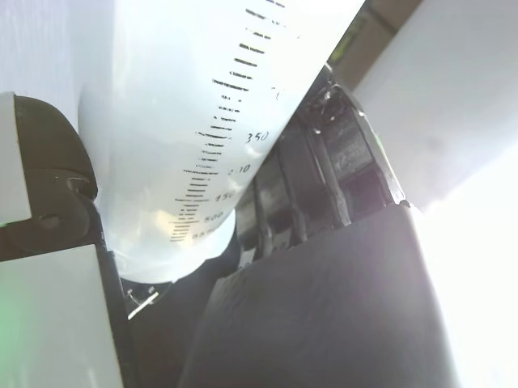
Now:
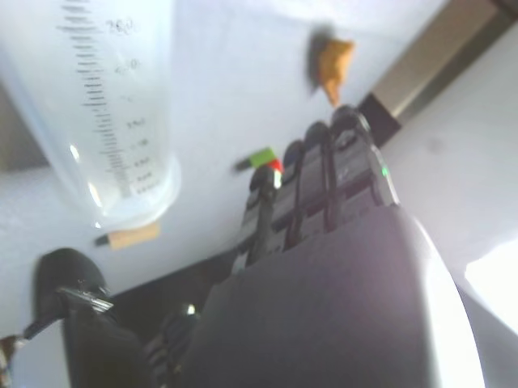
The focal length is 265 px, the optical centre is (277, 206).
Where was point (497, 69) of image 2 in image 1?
[385, 76]
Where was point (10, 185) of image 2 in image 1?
out of view
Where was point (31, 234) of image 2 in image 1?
out of view
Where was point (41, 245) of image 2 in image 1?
out of view
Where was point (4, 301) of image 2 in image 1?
out of view
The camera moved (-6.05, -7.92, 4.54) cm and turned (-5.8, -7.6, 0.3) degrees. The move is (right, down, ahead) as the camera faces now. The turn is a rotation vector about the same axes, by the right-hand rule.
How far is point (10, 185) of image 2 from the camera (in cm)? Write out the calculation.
Same point in image 1: out of view, so can't triangulate
Estimated depth ≈ 20.1 cm
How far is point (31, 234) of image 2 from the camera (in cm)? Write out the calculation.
Same point in image 1: out of view, so can't triangulate
Estimated depth ≈ 26.4 cm
